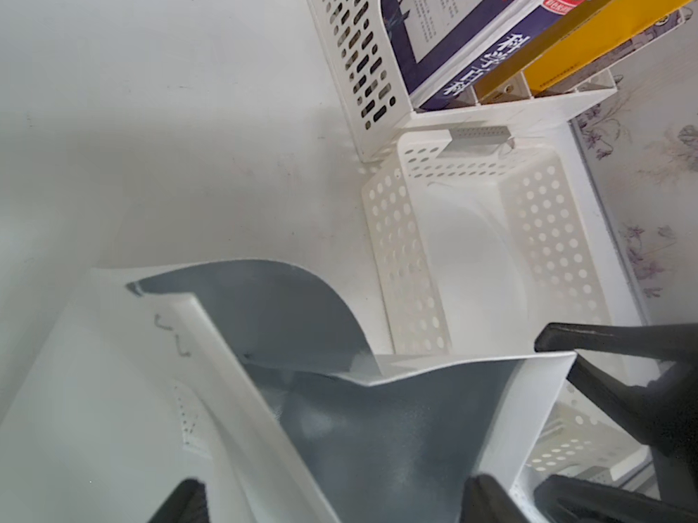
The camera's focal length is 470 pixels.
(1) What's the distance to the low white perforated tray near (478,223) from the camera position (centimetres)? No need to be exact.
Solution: 52cm or so.
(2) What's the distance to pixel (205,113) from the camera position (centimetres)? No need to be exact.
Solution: 40cm or so.
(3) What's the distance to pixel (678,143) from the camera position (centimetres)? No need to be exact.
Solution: 65cm or so.
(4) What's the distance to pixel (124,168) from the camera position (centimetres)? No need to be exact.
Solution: 36cm or so.
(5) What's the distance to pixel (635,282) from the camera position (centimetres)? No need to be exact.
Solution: 71cm or so.
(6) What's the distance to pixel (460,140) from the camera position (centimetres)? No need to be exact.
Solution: 43cm or so.
